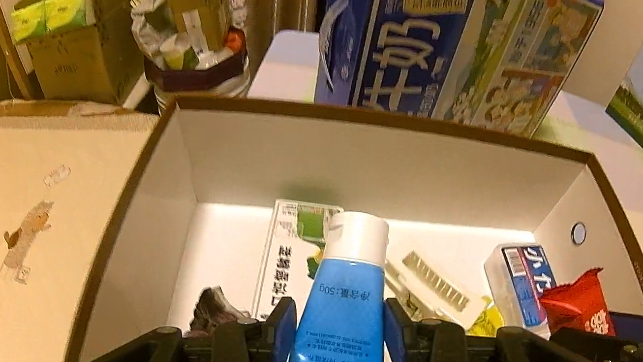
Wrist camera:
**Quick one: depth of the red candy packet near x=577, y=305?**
The depth is 0.155 metres.

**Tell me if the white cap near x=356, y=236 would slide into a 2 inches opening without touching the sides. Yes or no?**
yes

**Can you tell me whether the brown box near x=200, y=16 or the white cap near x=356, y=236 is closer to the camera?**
It's the white cap.

